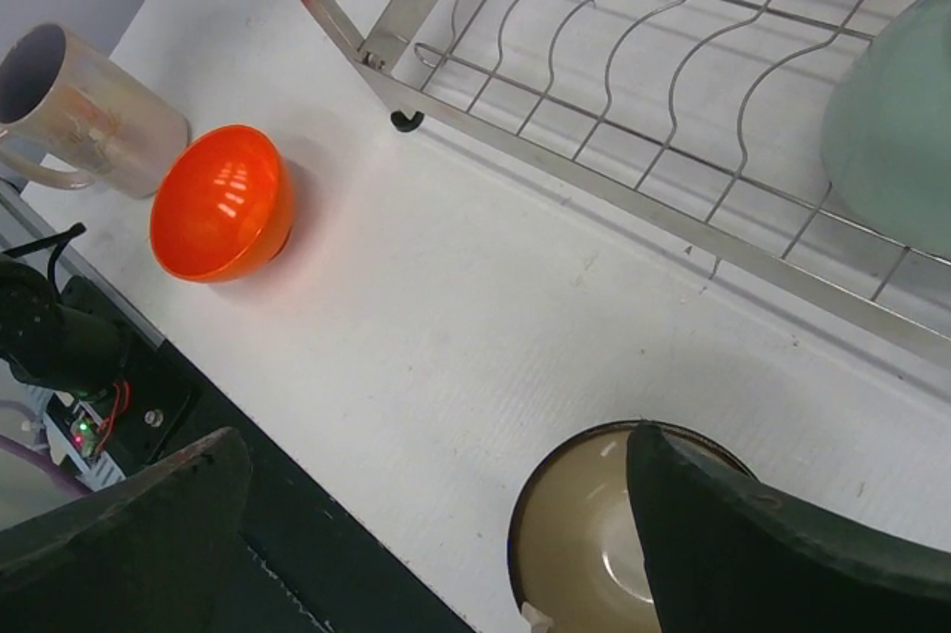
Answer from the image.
1. Which object is farther from the gripper's fingertips in 3D space, the orange bowl located at (223, 208) or the brown bowl located at (577, 563)?
The orange bowl.
2. Would getting the brown bowl located at (577, 563) to the pale mug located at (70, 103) involve moving it closer to the camera or farther from the camera?
Farther.
3. To get the orange bowl located at (223, 208) over to the pale mug, would it have to go right or left in the image?
Left.
4. In the displayed image, does the brown bowl located at (577, 563) lie down or up relative to the pale mug?
Down.
